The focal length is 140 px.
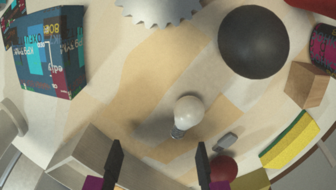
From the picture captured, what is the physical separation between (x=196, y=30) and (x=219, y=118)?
0.089m

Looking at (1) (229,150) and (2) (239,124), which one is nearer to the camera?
(2) (239,124)

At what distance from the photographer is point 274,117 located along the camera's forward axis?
0.435ft

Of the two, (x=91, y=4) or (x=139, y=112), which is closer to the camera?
(x=91, y=4)

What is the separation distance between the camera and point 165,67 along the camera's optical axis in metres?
0.106

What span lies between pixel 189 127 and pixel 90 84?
9.8cm

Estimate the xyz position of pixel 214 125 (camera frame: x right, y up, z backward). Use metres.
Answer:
(0.049, -0.032, -0.137)

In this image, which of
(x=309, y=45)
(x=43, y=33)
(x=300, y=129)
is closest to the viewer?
(x=43, y=33)

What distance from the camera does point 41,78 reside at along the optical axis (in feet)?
0.261

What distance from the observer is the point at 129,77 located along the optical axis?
0.111 m

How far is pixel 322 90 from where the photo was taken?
7.1 cm

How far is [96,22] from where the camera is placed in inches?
3.39

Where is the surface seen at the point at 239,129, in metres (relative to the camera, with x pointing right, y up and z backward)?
(0.083, -0.040, -0.141)

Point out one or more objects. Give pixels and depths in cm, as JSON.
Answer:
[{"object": "USB stick", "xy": [225, 142], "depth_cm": 14.1}, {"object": "box", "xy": [50, 51], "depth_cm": 6.8}, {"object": "bulb", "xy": [187, 115], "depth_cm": 10.0}, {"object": "ball", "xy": [223, 168], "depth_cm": 13.7}, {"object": "sponge", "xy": [290, 141], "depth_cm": 12.8}, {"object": "block", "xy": [306, 84], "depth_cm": 7.7}]

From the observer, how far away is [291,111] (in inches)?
5.03

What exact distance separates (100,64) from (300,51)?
19.3 centimetres

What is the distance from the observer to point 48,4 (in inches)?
2.86
